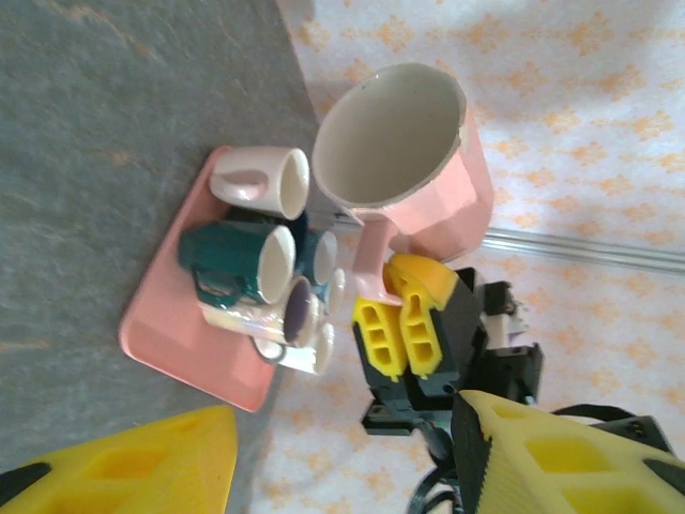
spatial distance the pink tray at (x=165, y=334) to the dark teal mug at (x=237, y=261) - 13cm
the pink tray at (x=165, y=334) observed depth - 47cm
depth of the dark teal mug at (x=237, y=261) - 43cm
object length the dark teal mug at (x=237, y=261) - 13cm
